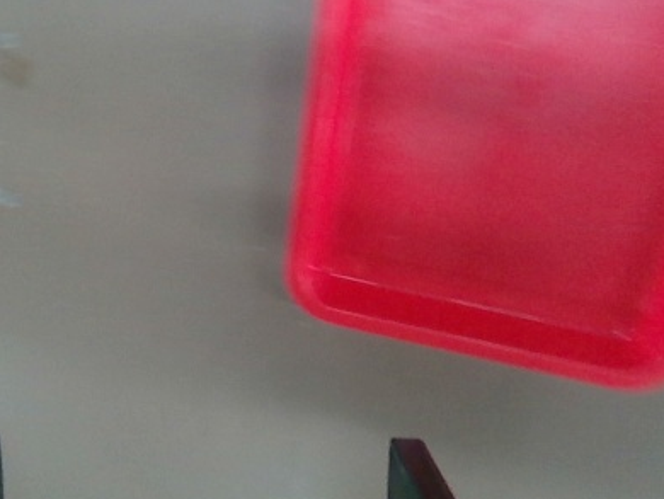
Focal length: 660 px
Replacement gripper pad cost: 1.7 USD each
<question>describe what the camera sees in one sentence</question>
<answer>A slightly blurry view of an empty red plastic tray on a plain grey surface, with a dark gripper tip poking in at the bottom edge.</answer>
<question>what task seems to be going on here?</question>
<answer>Unclear, maybe moving near a container</answer>
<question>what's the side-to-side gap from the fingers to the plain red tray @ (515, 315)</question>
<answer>20.2 cm to the right</answer>
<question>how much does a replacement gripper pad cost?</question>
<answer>1.7 USD each</answer>
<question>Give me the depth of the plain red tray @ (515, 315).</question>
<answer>46.1 cm</answer>
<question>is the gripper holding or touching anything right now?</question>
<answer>No, nothing looks to be held or touched by the visible part of the gripper.</answer>
